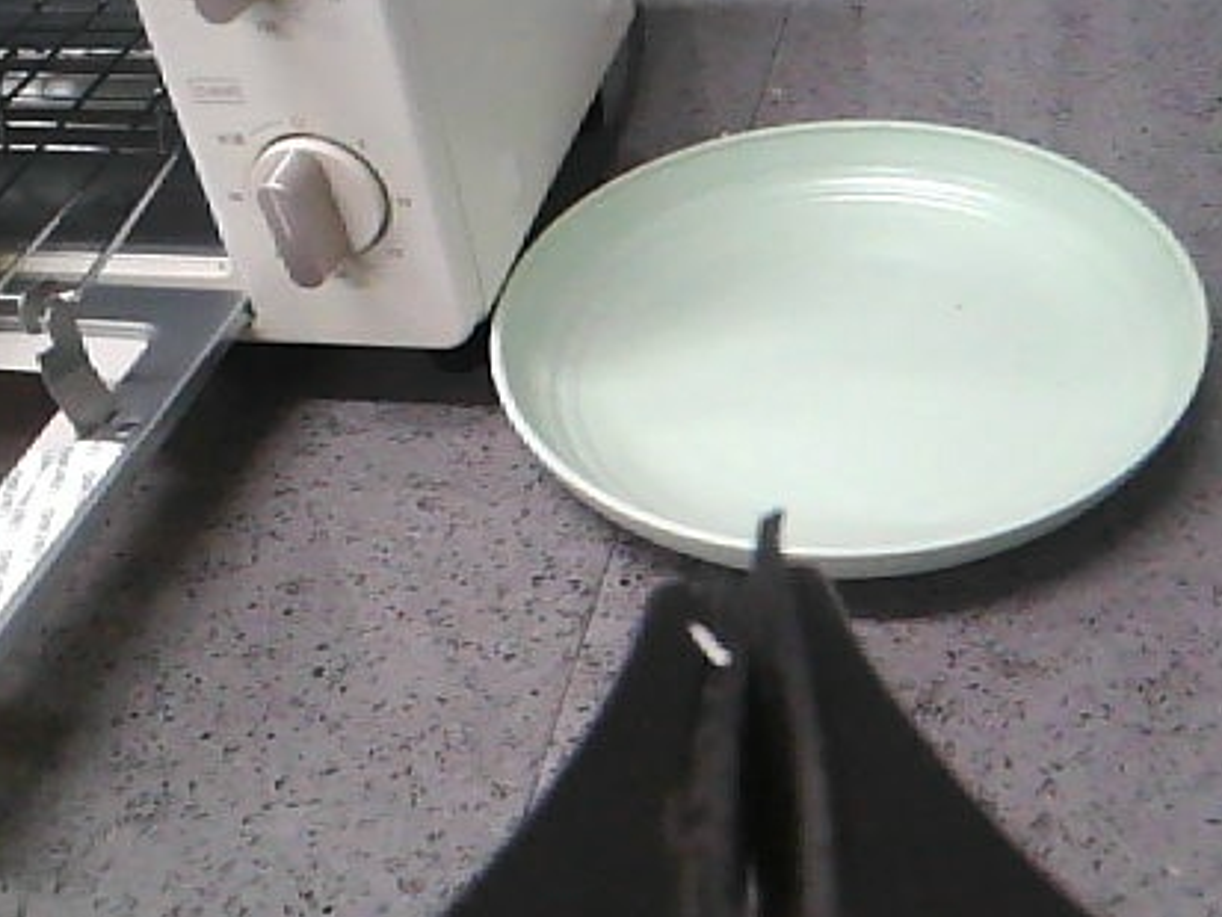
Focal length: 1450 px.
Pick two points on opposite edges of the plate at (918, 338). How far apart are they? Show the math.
Real span: about 18.8 cm
Opposite edges: (492, 349), (1205, 349)
Span in pixels = 1205 - 492 = 713 px
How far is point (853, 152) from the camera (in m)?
0.482
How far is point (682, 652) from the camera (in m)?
0.098
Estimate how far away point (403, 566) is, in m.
0.376
